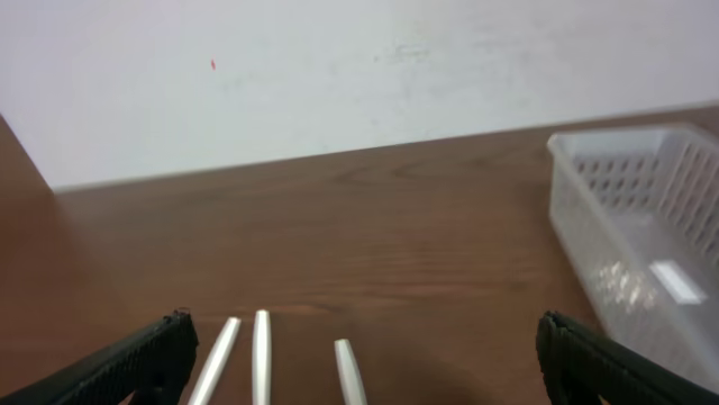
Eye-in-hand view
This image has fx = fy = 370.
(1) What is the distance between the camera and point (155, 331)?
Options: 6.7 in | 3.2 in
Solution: 3.2 in
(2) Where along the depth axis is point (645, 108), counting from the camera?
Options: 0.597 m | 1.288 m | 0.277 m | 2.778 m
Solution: 0.597 m
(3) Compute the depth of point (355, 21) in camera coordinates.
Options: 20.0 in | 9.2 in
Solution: 20.0 in
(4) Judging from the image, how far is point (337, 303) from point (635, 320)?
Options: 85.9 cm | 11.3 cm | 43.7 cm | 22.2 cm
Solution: 22.2 cm
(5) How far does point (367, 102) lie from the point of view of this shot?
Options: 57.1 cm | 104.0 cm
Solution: 57.1 cm
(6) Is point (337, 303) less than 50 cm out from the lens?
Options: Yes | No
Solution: Yes
